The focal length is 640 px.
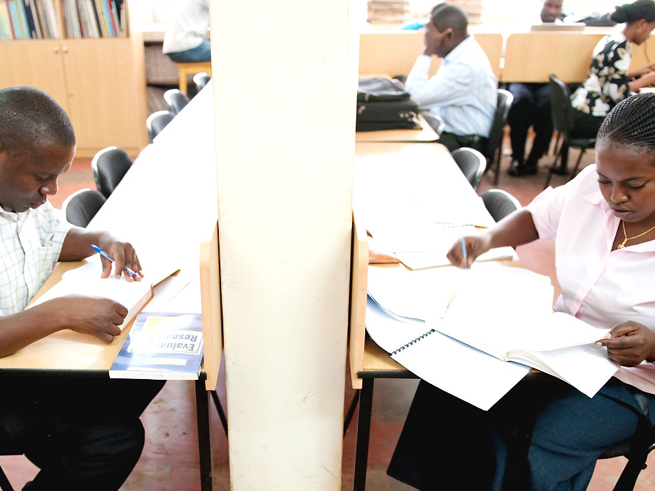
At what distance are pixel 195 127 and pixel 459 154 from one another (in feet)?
4.35

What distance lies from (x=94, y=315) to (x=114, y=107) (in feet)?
14.5

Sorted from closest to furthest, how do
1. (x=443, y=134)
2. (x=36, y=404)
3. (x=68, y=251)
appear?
1. (x=36, y=404)
2. (x=68, y=251)
3. (x=443, y=134)

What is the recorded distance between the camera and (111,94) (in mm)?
5398

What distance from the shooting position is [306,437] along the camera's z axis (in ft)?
5.31

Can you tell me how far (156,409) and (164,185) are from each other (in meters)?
0.87

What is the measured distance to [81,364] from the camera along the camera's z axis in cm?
138

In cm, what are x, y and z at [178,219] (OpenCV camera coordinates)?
(-50, -9, 216)

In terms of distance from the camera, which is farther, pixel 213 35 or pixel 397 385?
pixel 397 385

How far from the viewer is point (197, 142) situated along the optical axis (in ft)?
10.0

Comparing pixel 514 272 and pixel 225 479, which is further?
pixel 225 479

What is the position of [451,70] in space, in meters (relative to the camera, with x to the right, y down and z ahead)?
(0.74, -1.04, 3.85)

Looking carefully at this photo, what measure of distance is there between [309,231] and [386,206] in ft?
3.23

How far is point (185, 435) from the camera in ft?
7.63

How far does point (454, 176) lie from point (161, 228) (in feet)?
4.08

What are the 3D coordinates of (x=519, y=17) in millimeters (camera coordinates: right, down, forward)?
(1983, -2354, 6685)

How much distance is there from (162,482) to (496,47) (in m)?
4.27

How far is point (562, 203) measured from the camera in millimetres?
1862

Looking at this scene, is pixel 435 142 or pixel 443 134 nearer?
pixel 435 142

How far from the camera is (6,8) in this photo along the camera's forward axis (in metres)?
5.10

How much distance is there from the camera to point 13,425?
151cm

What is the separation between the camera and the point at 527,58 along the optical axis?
16.9ft

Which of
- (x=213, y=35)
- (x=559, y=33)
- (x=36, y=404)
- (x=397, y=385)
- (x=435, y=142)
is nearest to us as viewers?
(x=213, y=35)
